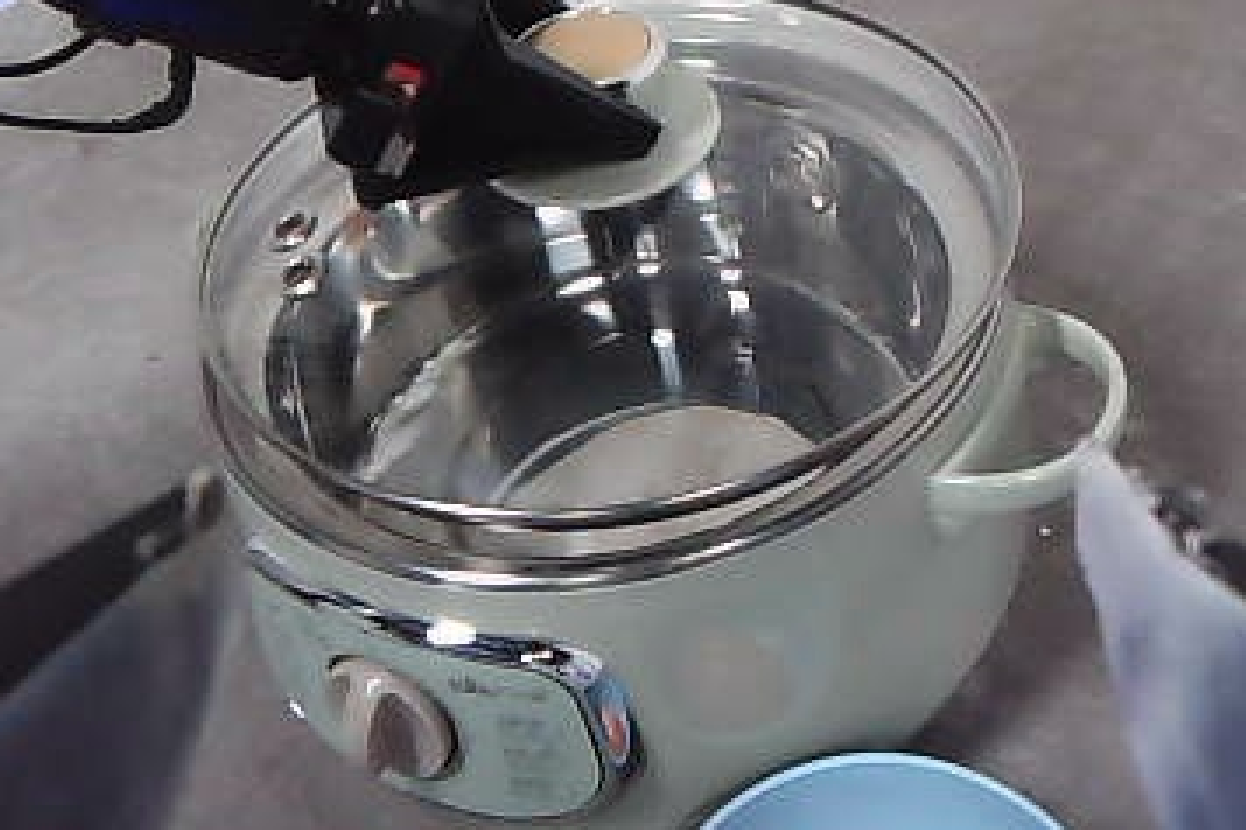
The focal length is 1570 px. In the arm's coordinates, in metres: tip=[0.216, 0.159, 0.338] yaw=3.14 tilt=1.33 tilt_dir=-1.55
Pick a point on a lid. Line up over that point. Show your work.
Lid: pixel (470, 383)
Spot straight below the gripper: below the image
Offset right in the image ≈ -0.094 m
Offset up in the image ≈ 0.325 m
Image right, in the arm's axes = (cos(yaw), sin(yaw)) = (cos(3.14), sin(3.14)) = (-1.000, 0.002)
Image up, in the arm's axes = (-sin(yaw), cos(yaw)) = (-0.002, -1.000)
Move = offset right × image right + offset up × image up = -0.094 × (-1.000, 0.002) + 0.325 × (-0.002, -1.000) = (0.093, -0.325) m
Goal = tip + move = (0.216, 0.159) + (0.093, -0.325) = (0.309, -0.166) m
Distance to move = √(0.093² + (-0.325)²) = 0.338 m
Lined up before the move (within 0.02 m)? 0.338 ≥ 0.02, so no
